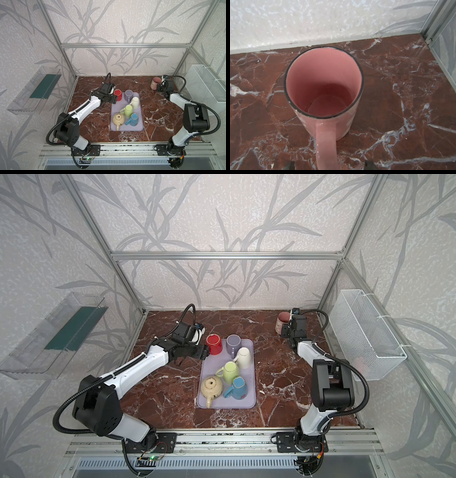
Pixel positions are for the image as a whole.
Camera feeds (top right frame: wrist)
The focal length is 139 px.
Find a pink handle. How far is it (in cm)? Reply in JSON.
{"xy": [326, 149], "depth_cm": 12.2}
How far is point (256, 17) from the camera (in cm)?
31.3
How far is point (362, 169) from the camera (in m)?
0.209
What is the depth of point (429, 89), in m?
0.268
